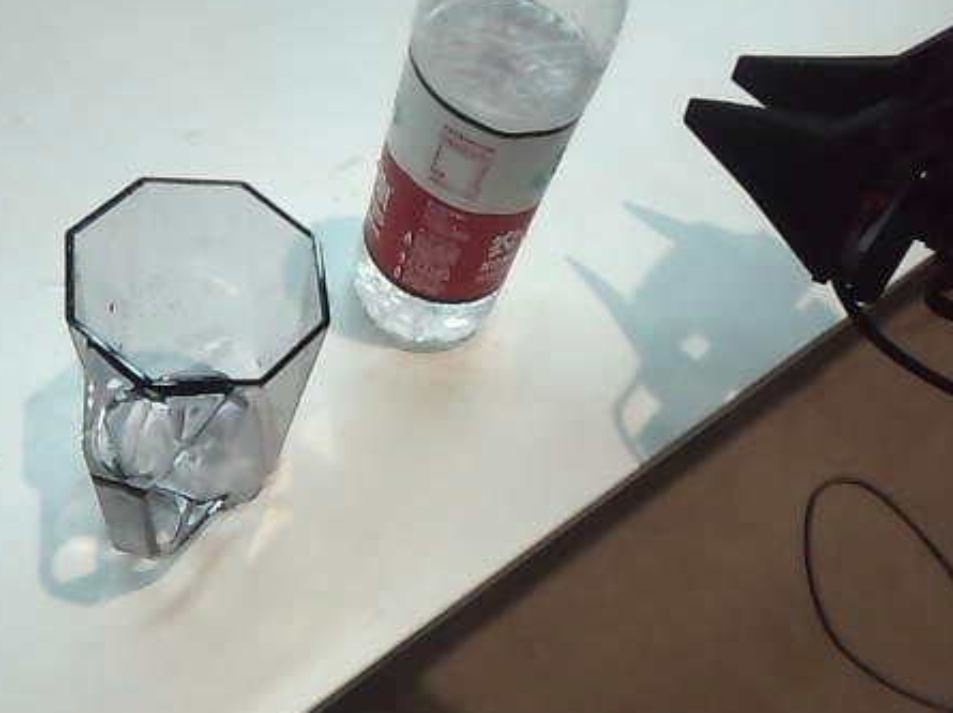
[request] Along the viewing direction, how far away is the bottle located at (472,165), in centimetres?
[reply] 33.1
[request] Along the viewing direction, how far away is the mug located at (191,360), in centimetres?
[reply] 39.9
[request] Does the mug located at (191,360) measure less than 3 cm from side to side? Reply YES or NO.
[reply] NO
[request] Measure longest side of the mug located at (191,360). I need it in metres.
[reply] 0.115
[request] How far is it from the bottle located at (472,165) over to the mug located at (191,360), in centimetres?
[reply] 14.2
